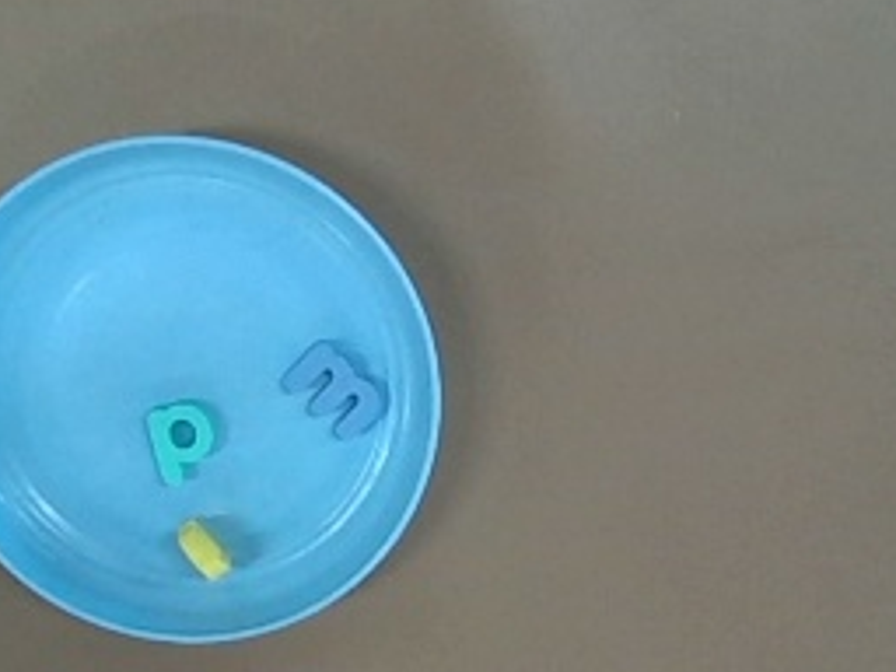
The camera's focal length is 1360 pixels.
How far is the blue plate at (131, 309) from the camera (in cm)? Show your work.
True span ~ 19.7 cm
Opposite edges: (182, 138), (182, 642)
Apparent span = 642 - 138 = 504 px
Depth = focal length * true span / apparent span = 1360 * 19.7 / 504 = 53.2 cm
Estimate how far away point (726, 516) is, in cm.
55.6
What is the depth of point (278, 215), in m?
0.513
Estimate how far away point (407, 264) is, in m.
0.525
